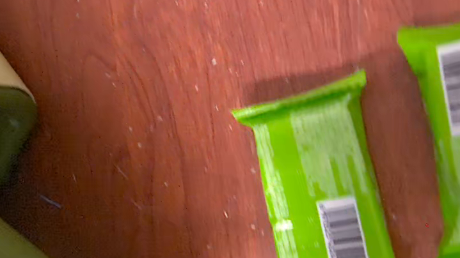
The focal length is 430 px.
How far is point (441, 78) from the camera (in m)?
0.131
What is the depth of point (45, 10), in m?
0.223
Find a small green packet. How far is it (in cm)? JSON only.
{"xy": [326, 185], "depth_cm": 15.1}
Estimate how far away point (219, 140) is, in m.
0.185
